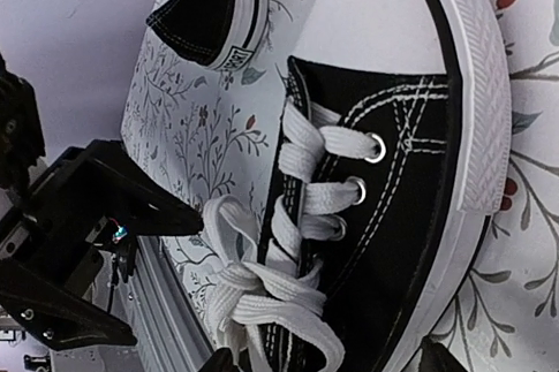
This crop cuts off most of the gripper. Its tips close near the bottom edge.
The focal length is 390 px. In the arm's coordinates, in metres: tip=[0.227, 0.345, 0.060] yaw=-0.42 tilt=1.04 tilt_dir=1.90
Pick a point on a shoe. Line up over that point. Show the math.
Shoe: at (211, 21)
Spot straight below the gripper: (396, 346)
Gap right in the picture ~ -0.118 m
Gap up in the picture ~ 0.171 m
Picture right, in the arm's axes = (cos(yaw), sin(yaw)) = (cos(-0.42), sin(-0.42)) = (0.913, -0.408)
Picture up, in the arm's axes = (-sin(yaw), cos(yaw)) = (0.408, 0.913)
Move = gap right * picture right + gap up * picture up = -0.118 * (0.913, -0.408) + 0.171 * (0.408, 0.913) = (-0.038, 0.204) m
New position = tip + move = (0.227, 0.345) + (-0.038, 0.204) = (0.189, 0.549) m
Length of the move = sqrt((-0.038)**2 + 0.204**2) = 0.208 m
Lined up before moving (within 0.02 m)? 0.208 >= 0.02, so no
